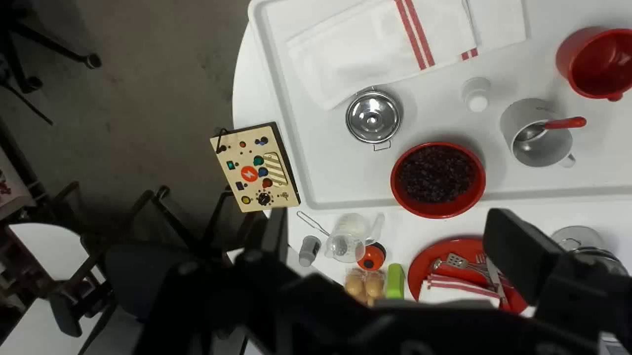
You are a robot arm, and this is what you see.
- Of the two, the spot at pixel (97, 211) and the spot at pixel (86, 38), which is closest to the camera?
= spot at pixel (86, 38)
- Distance from the spot at pixel (86, 38) to the spot at pixel (283, 232)? Give it in m.
= 1.87
- Give me the range from the camera to the spot at pixel (578, 15). Give it in m.
= 0.53
- How far does the camera sit from the spot at pixel (415, 227)? Give it in m.
= 0.77
- Next, the distance between the spot at pixel (415, 227) and the spot at pixel (102, 85). Give it in m.
= 1.61
- I'm trying to figure out if the spot at pixel (283, 232) or the spot at pixel (102, 85) is closer to the camera. Which?
= spot at pixel (283, 232)
- I'd like to know the distance between the spot at pixel (97, 211) and the spot at pixel (132, 20). Give it in m.
= 1.18
